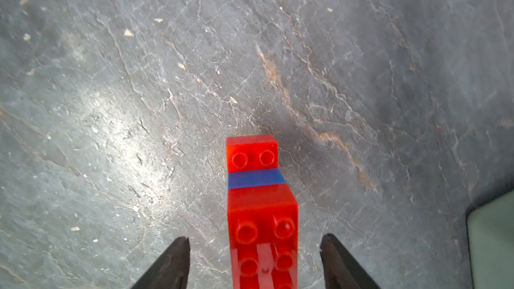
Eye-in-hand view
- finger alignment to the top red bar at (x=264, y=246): 0.1 inches right and 0.4 inches up.
